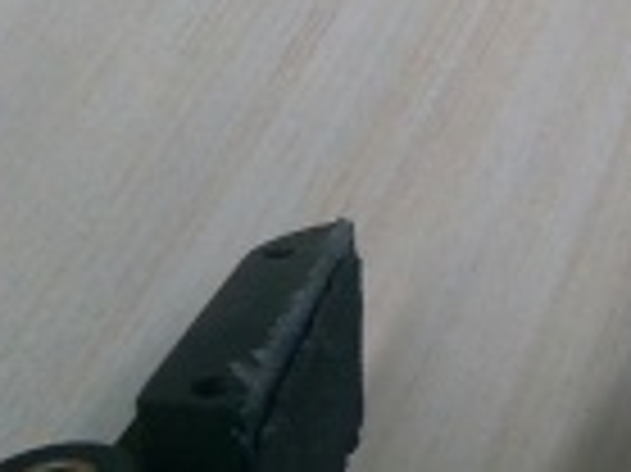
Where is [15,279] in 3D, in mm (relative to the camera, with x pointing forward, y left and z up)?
(127, 34, -5)

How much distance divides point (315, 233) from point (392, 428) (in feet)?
0.118

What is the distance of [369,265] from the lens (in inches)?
5.00

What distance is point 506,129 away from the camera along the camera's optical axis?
0.133 m

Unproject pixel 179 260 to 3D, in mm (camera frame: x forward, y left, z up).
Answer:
(128, 16, -3)

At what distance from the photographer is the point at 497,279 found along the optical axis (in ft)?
0.414

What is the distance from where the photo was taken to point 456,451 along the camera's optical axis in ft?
0.390

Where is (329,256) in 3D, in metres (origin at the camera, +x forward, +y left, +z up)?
(0.089, -0.002, -0.002)

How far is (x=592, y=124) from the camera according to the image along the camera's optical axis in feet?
0.437

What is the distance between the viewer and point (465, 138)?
133mm

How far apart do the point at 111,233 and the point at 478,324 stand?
0.047 metres

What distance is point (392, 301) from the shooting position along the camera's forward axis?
12.5cm

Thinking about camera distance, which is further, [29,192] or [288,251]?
[29,192]

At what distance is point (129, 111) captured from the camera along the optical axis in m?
0.134

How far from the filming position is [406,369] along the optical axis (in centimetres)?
12.2

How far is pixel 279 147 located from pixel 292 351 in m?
0.060

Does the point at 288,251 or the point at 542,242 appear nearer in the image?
the point at 288,251

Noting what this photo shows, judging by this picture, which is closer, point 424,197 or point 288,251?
point 288,251

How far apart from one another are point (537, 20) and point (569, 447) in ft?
0.199

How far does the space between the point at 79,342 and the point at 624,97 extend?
78 mm
